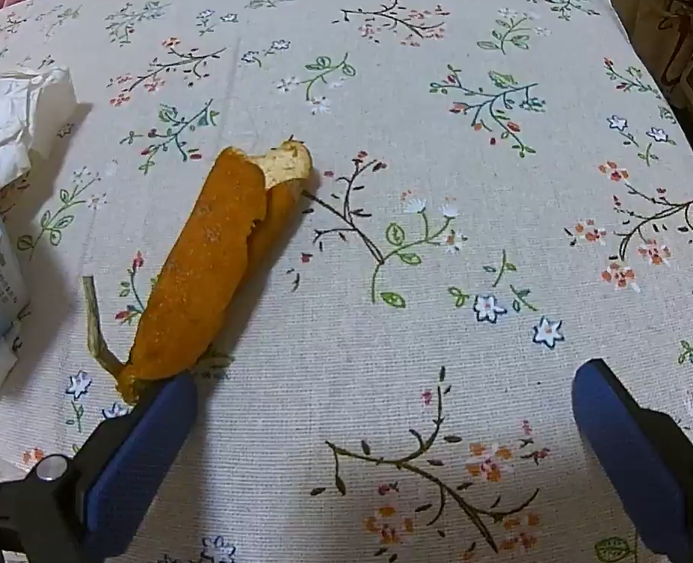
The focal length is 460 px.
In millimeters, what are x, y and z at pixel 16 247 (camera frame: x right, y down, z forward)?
(-129, -10, 145)

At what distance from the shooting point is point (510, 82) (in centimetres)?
17.0

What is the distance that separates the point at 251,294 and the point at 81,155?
4.25 inches

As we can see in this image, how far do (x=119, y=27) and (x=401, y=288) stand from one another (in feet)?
0.754

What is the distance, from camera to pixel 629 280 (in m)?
0.122

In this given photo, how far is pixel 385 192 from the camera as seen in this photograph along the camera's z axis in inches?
5.73

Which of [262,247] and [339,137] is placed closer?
[262,247]

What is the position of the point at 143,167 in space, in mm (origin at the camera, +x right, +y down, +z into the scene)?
(-78, -42, 160)

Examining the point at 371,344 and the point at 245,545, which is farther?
the point at 371,344

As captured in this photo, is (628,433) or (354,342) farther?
(354,342)

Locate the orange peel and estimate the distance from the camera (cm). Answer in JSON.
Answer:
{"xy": [205, 265], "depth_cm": 11.1}

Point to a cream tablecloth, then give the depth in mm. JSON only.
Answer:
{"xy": [459, 190], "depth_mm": 144}

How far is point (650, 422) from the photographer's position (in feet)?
0.242

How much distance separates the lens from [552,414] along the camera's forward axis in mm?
106

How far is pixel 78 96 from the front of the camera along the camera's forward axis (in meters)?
0.188

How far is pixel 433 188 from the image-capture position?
0.476 feet

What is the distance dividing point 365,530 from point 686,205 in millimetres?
151

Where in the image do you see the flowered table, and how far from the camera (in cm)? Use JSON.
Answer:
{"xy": [459, 78], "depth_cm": 17.3}

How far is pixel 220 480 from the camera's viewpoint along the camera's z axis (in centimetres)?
10.5

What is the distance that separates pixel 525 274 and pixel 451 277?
0.022 m
